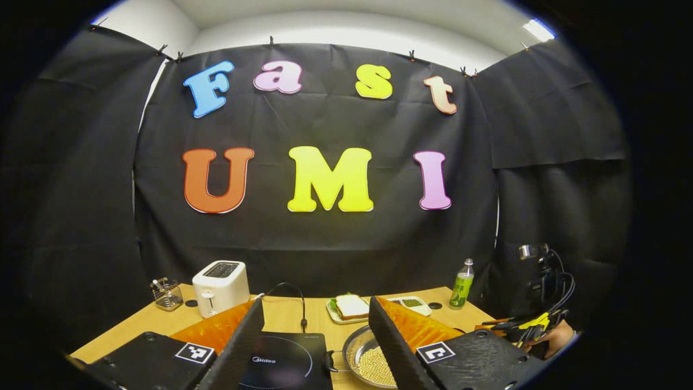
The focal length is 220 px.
Tell me how far into the scene the white toaster @ (220, 287) sits, measured from the camera. ~448 millimeters
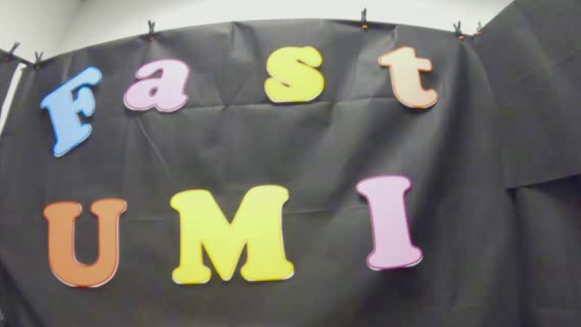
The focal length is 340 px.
Tell me how far into the scene the surface at (575, 298) sits, measured from the camera. ~555 millimeters
